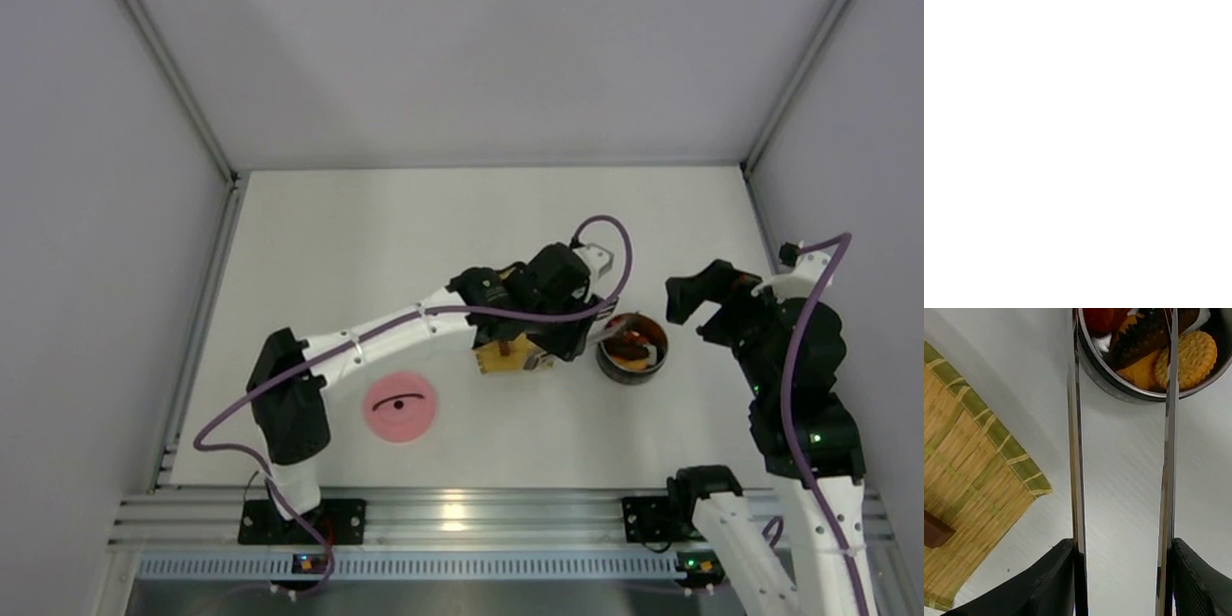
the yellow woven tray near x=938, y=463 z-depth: 10.7 inches
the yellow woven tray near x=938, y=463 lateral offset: left 5.4 inches
